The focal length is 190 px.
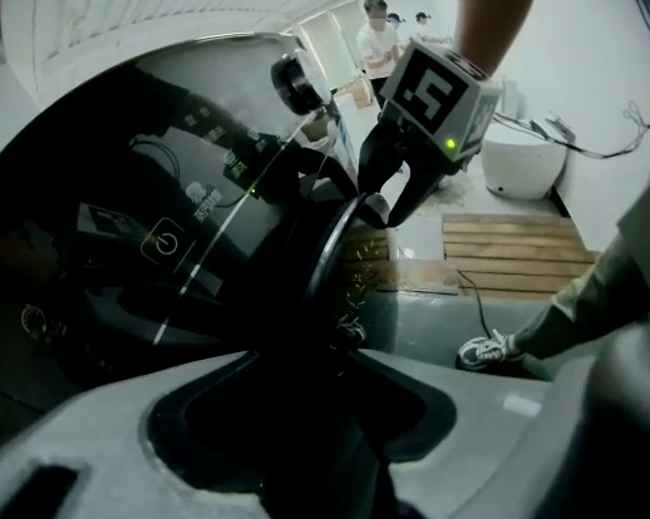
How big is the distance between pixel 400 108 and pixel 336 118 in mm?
119

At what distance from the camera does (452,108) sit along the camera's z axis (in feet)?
0.336

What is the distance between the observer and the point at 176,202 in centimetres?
6.5

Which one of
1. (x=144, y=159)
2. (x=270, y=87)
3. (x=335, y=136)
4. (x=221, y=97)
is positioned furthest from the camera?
(x=335, y=136)

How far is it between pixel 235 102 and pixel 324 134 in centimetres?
12.1

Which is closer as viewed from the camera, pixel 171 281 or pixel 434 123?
pixel 171 281

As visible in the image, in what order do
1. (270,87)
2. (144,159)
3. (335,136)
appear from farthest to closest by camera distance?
(335,136)
(270,87)
(144,159)

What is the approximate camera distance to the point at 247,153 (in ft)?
0.323

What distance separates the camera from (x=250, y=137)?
0.325ft

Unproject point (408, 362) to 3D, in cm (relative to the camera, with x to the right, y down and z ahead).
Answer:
(4.3, 5.2, 8.6)

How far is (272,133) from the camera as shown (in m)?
0.116

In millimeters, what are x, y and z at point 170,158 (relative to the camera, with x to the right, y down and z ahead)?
(-66, -44, 60)

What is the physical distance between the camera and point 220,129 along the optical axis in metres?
0.081

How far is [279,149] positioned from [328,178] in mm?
77

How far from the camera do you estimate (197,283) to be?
0.246ft

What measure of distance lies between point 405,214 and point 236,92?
0.707 ft

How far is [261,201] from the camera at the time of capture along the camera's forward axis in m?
0.110

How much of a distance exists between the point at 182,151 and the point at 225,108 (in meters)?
0.041

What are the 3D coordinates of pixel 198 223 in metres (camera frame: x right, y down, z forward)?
(-0.058, -0.017, 0.075)

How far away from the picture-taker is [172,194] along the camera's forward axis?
6.3cm

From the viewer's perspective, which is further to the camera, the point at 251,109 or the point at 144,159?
the point at 251,109

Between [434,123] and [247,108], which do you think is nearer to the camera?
[247,108]

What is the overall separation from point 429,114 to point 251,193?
148mm
